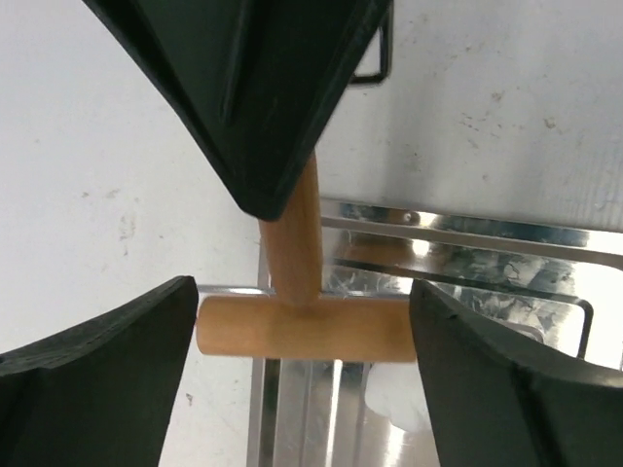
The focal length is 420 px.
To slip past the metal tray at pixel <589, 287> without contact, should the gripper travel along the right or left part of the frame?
Left
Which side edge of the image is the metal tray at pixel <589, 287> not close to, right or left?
Left
